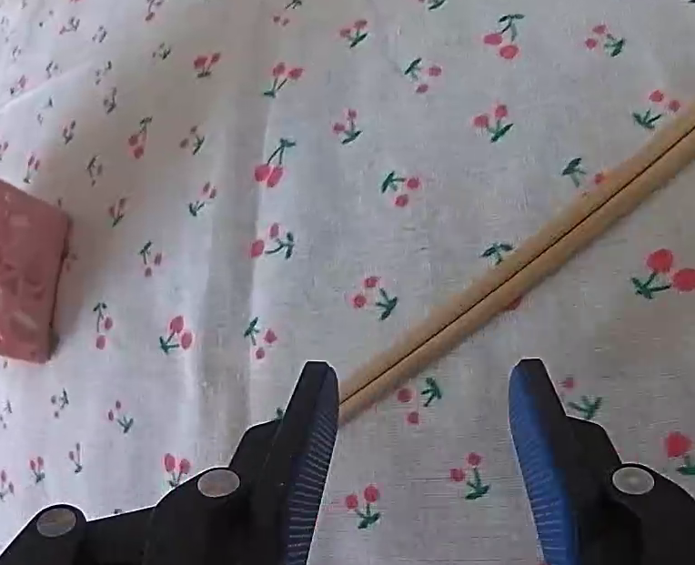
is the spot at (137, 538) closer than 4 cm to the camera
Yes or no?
no

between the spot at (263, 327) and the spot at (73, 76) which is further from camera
the spot at (73, 76)

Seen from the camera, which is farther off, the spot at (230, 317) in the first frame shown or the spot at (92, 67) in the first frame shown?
the spot at (92, 67) in the first frame shown

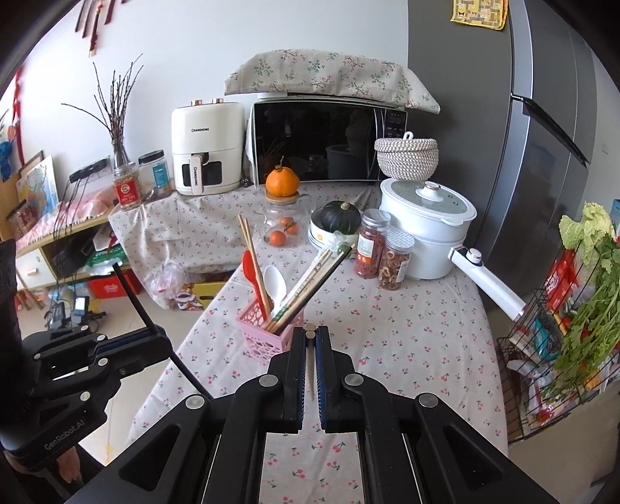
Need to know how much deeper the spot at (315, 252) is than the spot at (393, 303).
12.6 cm

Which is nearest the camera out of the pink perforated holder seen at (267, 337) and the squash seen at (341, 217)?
the pink perforated holder

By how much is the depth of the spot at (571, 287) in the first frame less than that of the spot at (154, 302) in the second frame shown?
71.3 cm

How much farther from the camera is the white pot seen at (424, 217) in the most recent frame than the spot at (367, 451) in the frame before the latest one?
26.9 cm

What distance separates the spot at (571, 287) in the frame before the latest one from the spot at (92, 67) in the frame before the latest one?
24.4 cm

